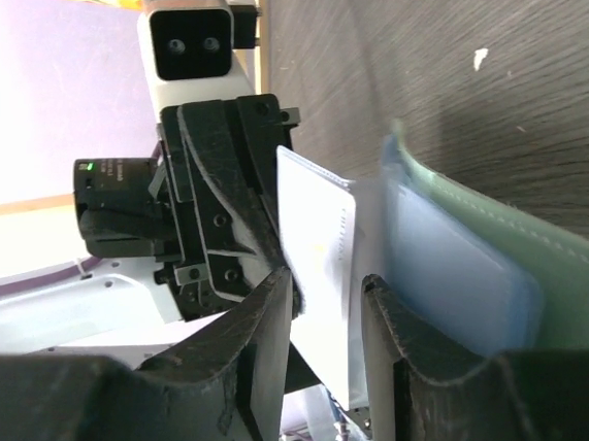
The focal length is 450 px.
how far the spot at pixel (521, 298) from the white card near (320, 224)
Report lengths in mm. Answer in JSON.
Answer: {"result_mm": 75}
How much farther than the green cover near (578, 275) is the spot at pixel (374, 194) from the camera (mm)? Answer in JSON.
Answer: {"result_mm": 51}
Is the spot at pixel (521, 298) or is the spot at pixel (333, 312) the farther one from the camera? Answer in JSON.
Answer: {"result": "spot at pixel (333, 312)"}
Identify the one closer to the camera: the white card near (320, 224) or the spot at pixel (189, 297). Answer in JSON.
Answer: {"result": "white card near (320, 224)"}
distance camera the spot at pixel (36, 311)
Report lengths in mm. Answer in JSON.
Answer: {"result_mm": 342}
The green cover near (578, 275) to the spot at pixel (221, 224), how far (mm)? Answer in JSON.
Answer: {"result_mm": 180}
In the actual world, the spot at pixel (189, 297) is how far from the spot at pixel (374, 194) (mm)? Answer in JSON.
Answer: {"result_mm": 259}
Which sits further from the lens, the spot at pixel (221, 224) or the spot at pixel (46, 110)? Answer in JSON.
Answer: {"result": "spot at pixel (46, 110)"}
